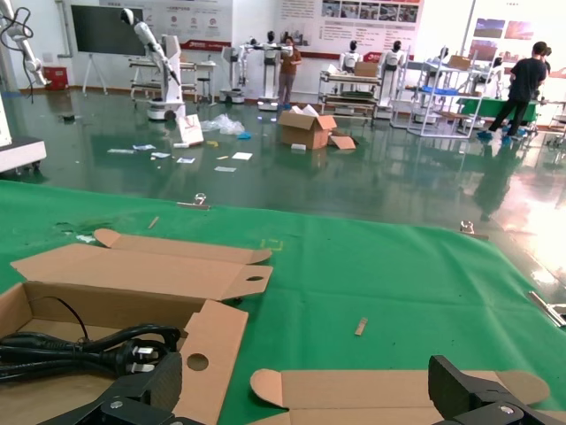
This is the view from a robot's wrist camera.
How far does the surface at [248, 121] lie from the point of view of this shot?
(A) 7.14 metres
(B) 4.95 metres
(B)
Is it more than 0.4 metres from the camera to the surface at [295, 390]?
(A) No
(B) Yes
(A)
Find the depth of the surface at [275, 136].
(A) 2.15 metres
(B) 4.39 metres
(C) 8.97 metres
(B)
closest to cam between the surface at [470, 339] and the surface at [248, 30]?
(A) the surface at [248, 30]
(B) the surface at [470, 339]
(B)
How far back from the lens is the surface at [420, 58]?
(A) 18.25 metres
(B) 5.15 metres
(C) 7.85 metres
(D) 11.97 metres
(B)
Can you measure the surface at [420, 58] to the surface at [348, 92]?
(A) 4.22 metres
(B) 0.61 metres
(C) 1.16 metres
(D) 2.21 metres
(C)
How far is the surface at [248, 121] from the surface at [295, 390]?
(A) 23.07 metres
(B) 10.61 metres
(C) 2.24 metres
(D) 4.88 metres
(D)
